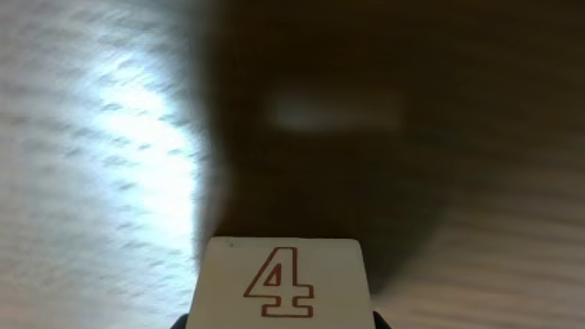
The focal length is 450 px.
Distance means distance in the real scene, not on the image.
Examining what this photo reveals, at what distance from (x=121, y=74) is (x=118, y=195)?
0.026 metres

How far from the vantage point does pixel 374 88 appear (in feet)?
0.253

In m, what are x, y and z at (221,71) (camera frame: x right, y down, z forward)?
(-0.012, -0.015, 0.075)

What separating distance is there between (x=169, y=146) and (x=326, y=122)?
0.095 ft

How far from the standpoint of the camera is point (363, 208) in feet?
0.297

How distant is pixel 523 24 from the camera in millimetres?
72

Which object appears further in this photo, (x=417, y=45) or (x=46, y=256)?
(x=46, y=256)

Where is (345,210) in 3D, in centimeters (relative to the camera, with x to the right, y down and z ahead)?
(1.1, 0.9, 9.1)

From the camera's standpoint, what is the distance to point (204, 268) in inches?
3.34

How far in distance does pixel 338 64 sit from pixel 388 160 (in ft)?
0.069

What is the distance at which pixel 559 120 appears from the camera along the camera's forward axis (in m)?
0.081

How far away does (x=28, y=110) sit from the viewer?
0.256 feet

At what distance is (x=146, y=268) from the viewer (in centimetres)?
9.8

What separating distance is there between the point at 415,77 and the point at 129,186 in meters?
0.056

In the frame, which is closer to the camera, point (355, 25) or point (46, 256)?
point (355, 25)

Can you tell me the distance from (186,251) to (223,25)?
1.93 inches

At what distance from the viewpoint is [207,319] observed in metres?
0.076

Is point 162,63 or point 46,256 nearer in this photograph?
point 162,63

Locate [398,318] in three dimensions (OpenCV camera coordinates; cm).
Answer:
(2.5, 3.7, 10.8)

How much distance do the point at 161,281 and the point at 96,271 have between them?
0.048 ft

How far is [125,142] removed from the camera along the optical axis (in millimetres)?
82
